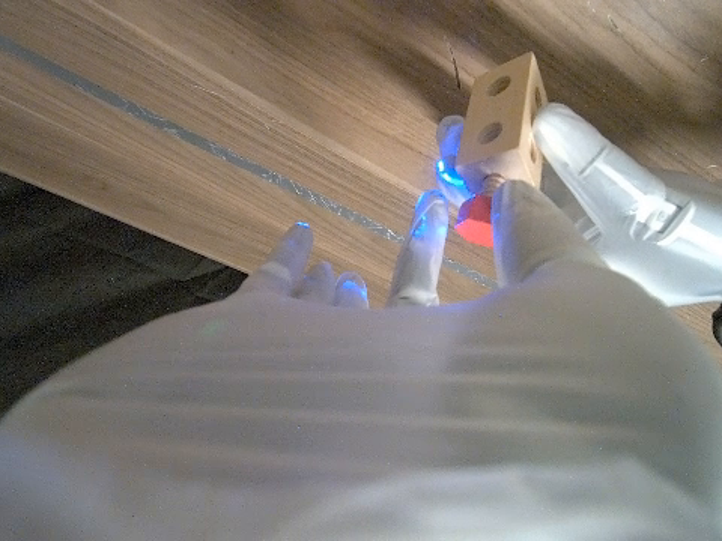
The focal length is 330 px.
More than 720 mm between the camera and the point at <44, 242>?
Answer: no
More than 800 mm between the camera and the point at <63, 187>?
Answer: no
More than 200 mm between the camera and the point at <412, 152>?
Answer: yes
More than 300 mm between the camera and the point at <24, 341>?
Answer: yes
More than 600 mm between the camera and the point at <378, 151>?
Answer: no
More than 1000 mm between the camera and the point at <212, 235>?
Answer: no
